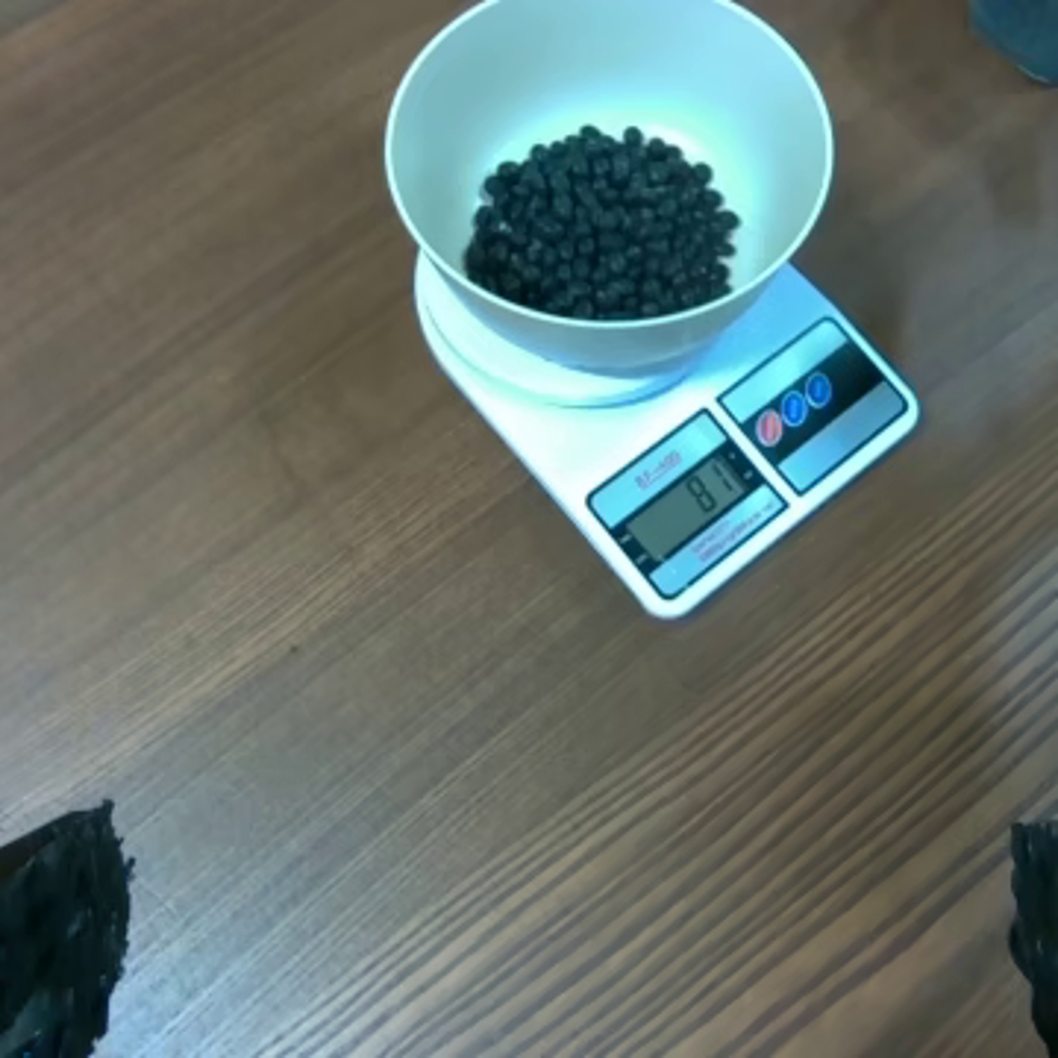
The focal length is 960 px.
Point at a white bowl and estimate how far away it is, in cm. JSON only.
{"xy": [539, 69], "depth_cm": 40.0}
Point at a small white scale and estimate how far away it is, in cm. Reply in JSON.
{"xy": [695, 456], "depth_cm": 39.8}
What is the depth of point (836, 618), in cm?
39.7
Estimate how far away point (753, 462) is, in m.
0.400
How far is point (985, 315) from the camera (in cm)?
44.4
